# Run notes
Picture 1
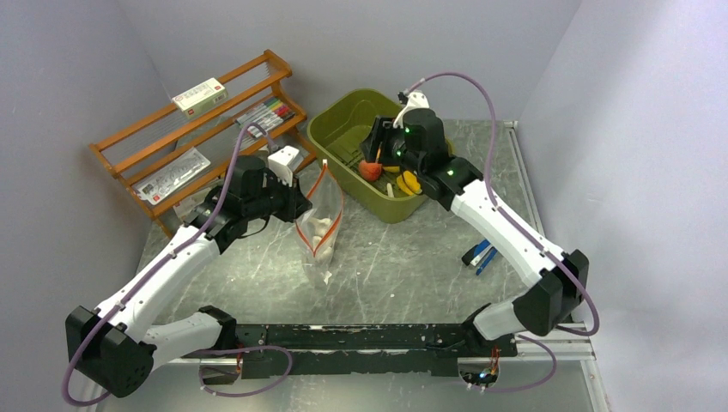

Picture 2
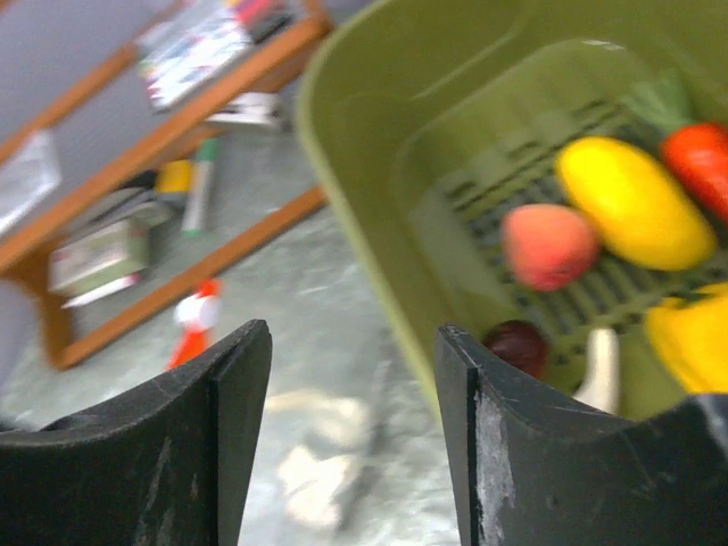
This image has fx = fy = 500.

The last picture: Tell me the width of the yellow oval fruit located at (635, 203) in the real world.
Roughly 0.062 m
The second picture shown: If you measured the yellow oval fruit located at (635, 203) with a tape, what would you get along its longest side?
Roughly 0.117 m
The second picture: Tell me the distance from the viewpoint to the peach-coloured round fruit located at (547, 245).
Roughly 0.348 m
